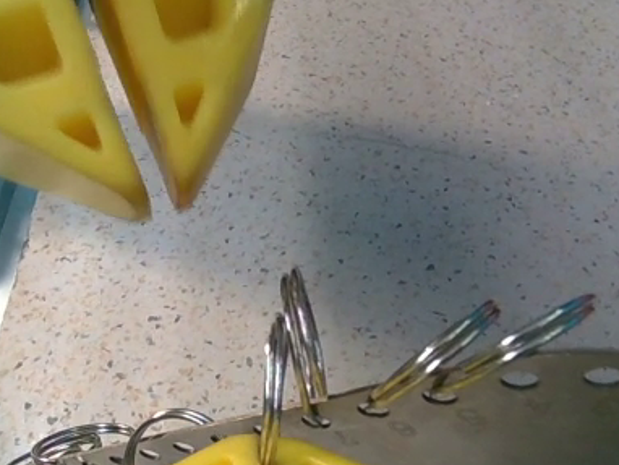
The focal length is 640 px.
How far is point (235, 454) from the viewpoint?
0.083 meters

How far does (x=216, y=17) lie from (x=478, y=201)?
0.239 meters

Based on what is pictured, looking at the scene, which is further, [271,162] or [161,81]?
[271,162]

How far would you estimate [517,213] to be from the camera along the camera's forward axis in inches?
12.33

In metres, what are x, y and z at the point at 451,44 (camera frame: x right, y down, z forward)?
(0.090, -0.120, 0.412)

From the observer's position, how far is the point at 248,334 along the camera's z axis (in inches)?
10.44

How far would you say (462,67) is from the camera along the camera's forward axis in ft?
1.298

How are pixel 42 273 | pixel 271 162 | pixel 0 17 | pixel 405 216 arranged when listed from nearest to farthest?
pixel 0 17 < pixel 42 273 < pixel 405 216 < pixel 271 162

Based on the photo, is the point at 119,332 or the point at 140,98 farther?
the point at 119,332

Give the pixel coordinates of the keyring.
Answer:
[525,337]

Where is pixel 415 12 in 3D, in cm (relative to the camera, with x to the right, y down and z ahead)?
(7.2, -15.0, 43.9)

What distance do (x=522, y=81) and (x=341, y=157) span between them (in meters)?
0.128

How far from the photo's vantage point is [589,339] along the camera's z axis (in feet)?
0.871

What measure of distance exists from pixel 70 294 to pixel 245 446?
21.6 cm

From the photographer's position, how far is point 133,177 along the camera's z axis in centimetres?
9.4

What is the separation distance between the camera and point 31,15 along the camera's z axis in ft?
0.290

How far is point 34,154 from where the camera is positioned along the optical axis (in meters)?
0.090
